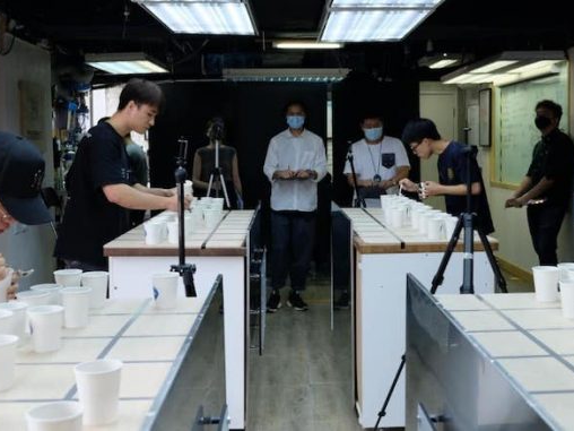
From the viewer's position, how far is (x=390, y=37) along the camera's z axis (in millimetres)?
5271

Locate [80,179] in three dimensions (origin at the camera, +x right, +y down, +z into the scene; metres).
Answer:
(-0.91, -0.16, 3.43)

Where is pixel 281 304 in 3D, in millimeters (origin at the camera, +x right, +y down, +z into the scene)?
(-41, 722, 6185)

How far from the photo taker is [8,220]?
6.32ft

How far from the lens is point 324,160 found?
614 cm

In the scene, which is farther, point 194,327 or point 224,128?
point 224,128

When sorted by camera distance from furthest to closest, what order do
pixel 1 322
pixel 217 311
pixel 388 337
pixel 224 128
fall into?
1. pixel 224 128
2. pixel 388 337
3. pixel 217 311
4. pixel 1 322

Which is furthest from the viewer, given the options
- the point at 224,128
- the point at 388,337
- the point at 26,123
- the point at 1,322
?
the point at 224,128

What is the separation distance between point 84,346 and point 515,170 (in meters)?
6.25

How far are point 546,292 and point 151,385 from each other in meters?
1.15

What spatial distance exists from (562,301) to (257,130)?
6.30m

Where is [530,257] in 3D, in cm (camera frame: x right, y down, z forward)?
(222, 38, 691)

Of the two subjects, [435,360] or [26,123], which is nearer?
[435,360]

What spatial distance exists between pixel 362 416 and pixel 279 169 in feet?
9.75

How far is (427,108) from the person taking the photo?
9654mm

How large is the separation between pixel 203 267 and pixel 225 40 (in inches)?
192

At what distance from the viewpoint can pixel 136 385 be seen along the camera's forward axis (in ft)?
4.80

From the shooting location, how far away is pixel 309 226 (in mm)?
5955

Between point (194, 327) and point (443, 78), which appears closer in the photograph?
point (194, 327)

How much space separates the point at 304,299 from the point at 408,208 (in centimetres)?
263

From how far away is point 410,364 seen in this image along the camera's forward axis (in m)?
2.21

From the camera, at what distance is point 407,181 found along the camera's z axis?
15.9 feet

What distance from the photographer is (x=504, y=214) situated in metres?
7.64
